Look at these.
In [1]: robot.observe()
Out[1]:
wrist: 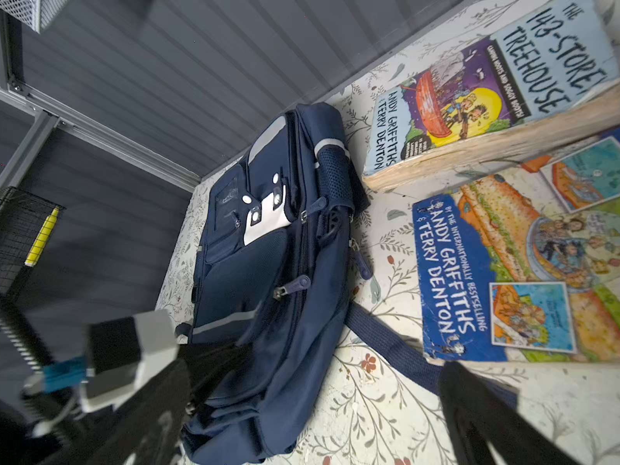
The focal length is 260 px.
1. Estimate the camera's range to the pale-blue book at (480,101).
Seen from the camera, the pale-blue book at (480,101) lies at a depth of 22.5 centimeters.
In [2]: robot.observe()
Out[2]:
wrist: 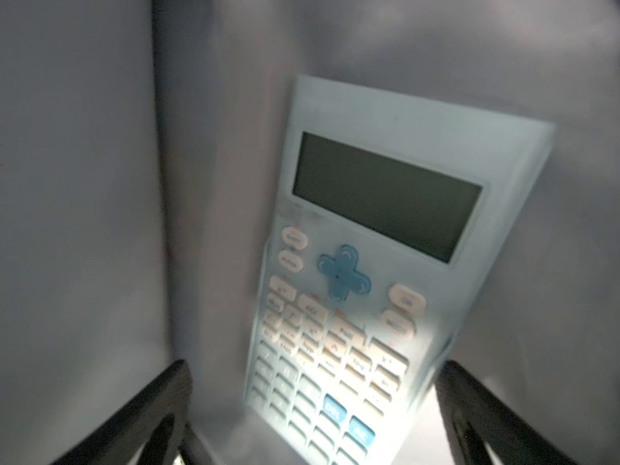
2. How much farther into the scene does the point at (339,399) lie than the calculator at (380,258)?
Seen from the camera, the point at (339,399) lies further off than the calculator at (380,258) by about 2.0 centimeters.
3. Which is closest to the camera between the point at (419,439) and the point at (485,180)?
Comparing the point at (419,439) with the point at (485,180), the nearer to the camera is the point at (485,180).
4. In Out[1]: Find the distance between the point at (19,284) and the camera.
The image puts the point at (19,284) at a depth of 55.4 centimeters.
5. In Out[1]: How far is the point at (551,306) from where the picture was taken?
From the look of it, the point at (551,306) is 14.9 centimeters from the camera.
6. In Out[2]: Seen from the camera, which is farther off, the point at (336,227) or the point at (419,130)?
Depth comparison of the point at (336,227) and the point at (419,130): the farther is the point at (336,227).
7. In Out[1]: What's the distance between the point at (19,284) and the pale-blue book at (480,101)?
distance from the point at (19,284) to the pale-blue book at (480,101) is roughly 84.2 centimeters
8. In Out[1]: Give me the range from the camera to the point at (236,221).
The image puts the point at (236,221) at a depth of 43.9 centimeters.
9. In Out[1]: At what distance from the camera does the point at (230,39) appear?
From the lens, the point at (230,39) is about 44.6 centimeters away.
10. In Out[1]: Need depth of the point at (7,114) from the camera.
The point at (7,114) has a depth from the camera of 63.7 centimeters.
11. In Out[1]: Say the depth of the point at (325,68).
The point at (325,68) has a depth from the camera of 46.6 centimeters.
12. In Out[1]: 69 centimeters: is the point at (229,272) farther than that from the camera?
no
